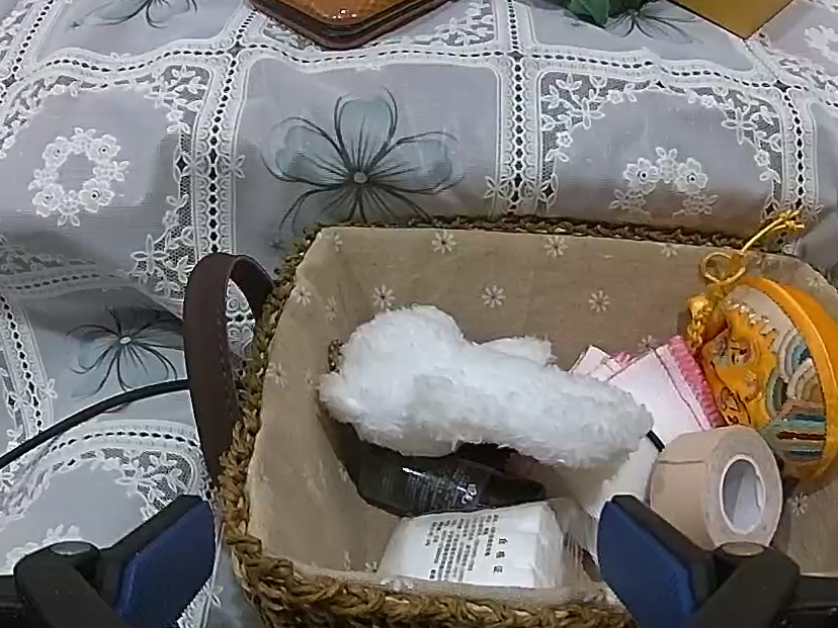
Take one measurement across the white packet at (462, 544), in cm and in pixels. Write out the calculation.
Actual size ≈ 6.3 cm
Endpoints: (389, 540), (576, 552)
Apparent size = √((576 - 389)² + (552 - 540)²) = 187 px
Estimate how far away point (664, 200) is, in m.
0.292
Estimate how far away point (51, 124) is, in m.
0.296
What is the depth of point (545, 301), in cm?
31.3
